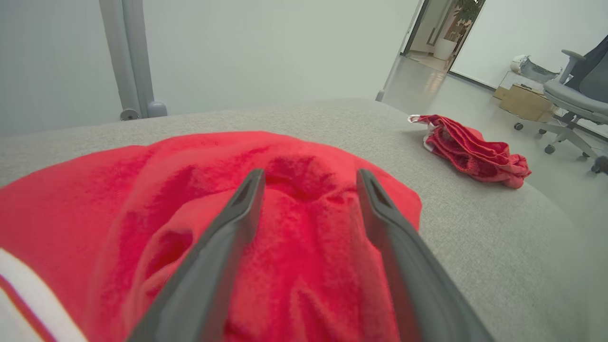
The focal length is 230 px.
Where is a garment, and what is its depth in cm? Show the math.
Pixel: (480, 158)
Opposite edges: (459, 170), (476, 130)
Size in the image = sqrt((476 - 459)^2 + (170 - 130)^2) = 43 px
Real size ≈ 5.9 cm
Depth = focal length * real size / size in the image = 230 * 5.9 / 43 = 31.6 cm
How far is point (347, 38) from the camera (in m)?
0.809
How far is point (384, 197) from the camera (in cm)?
8.7
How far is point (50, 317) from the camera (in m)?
0.099
